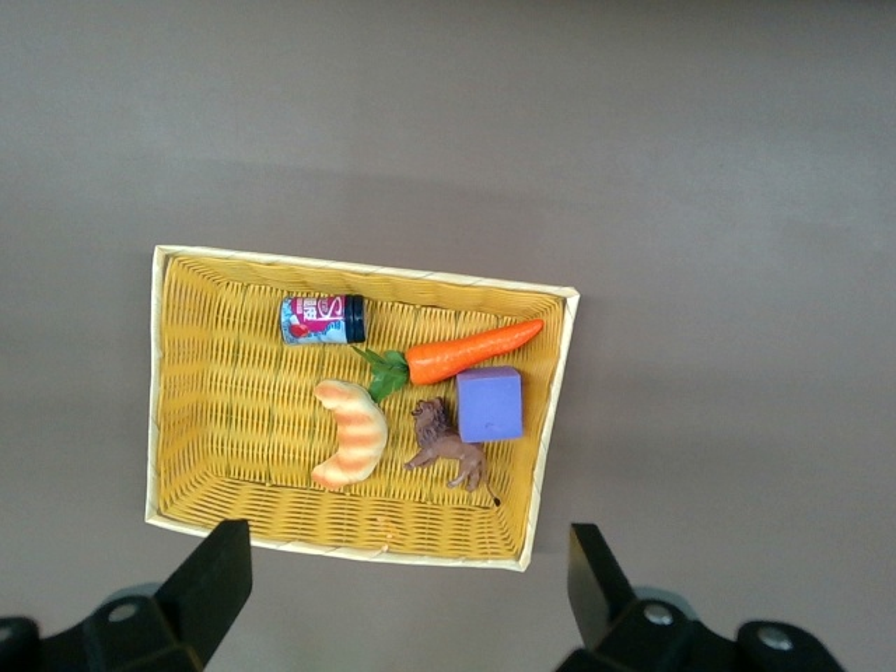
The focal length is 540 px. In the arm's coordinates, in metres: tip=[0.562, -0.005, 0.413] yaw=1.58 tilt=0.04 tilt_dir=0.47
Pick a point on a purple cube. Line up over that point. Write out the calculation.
Purple cube: pixel (490, 392)
Spot straight below the gripper: (430, 336)
Gap right in the picture ≈ 0.058 m
Gap up in the picture ≈ -0.048 m
Picture right, in the arm's axes = (cos(yaw), sin(yaw)) = (cos(1.58), sin(1.58)) = (-0.009, 1.000)
Picture up, in the arm's axes = (-sin(yaw), cos(yaw)) = (-1.000, -0.009)
Move = gap right * picture right + gap up * picture up = 0.058 * (-0.009, 1.000) + (-0.048) * (-1.000, -0.009) = (0.047, 0.058) m
Goal = tip + move = (0.562, -0.005) + (0.047, 0.058) = (0.609, 0.053) m
Length of the move = sqrt(0.047^2 + 0.058^2) = 0.075 m
Lined up to begin with (within 0.02 m)? 0.075 >= 0.02, so no
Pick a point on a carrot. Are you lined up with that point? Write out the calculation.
Carrot: pixel (430, 363)
Spot straight below the gripper: (430, 336)
Gap right in the picture ≈ 0.000 m
Gap up in the picture ≈ -0.021 m
Picture right, in the arm's axes = (cos(yaw), sin(yaw)) = (cos(1.58), sin(1.58)) = (-0.009, 1.000)
Picture up, in the arm's axes = (-sin(yaw), cos(yaw)) = (-1.000, -0.009)
Move = gap right * picture right + gap up * picture up = 0.000 * (-0.009, 1.000) + (-0.021) * (-1.000, -0.009) = (0.021, 0.000) m
Goal = tip + move = (0.562, -0.005) + (0.021, 0.000) = (0.583, -0.005) m
Length of the move = sqrt(0.021^2 + 0.000^2) = 0.021 m
Lined up (within 0.02 m)? 0.021 >= 0.02, so no
